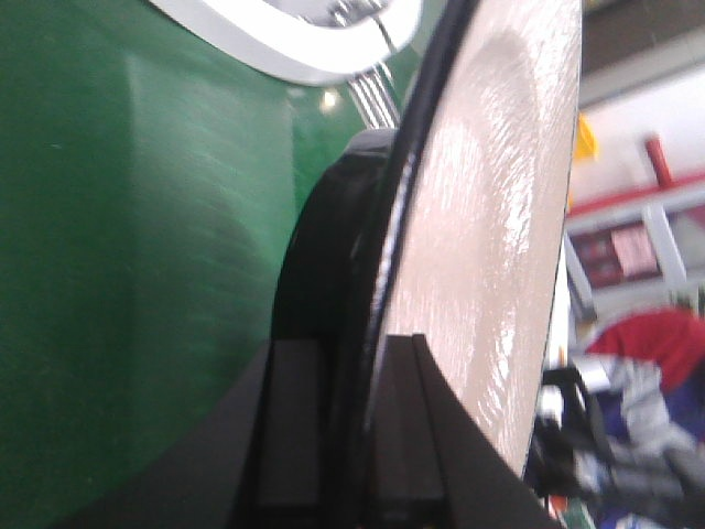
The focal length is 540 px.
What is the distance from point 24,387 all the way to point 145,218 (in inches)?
4.77

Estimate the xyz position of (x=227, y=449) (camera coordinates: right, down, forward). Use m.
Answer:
(-0.015, 0.029, 0.077)

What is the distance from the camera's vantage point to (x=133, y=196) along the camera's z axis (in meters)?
0.340

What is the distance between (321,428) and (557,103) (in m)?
0.188

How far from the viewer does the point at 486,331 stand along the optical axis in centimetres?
23.6

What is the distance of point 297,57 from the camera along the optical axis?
47.2cm

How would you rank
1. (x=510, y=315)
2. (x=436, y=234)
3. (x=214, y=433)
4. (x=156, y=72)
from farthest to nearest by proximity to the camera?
(x=156, y=72) > (x=510, y=315) > (x=436, y=234) > (x=214, y=433)

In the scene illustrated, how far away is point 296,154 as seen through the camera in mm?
484

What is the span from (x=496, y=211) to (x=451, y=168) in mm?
39

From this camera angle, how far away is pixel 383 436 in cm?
8.2

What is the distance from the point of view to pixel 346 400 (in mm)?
85

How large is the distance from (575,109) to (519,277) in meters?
0.081

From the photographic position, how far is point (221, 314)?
359mm

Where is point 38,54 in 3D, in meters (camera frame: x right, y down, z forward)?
(-0.167, -0.106, 0.309)

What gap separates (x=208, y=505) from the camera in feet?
0.213

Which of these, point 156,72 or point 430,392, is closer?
point 430,392

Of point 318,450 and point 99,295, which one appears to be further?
point 99,295

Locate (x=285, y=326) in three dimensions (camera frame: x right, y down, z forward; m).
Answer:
(-0.011, 0.018, 0.117)

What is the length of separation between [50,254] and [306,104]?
290mm

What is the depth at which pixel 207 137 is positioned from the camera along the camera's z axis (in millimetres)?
399

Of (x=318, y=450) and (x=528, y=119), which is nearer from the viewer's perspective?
(x=318, y=450)

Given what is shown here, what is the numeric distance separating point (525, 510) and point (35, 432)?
253 millimetres

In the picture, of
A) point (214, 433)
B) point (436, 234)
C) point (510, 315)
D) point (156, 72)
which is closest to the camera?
point (214, 433)
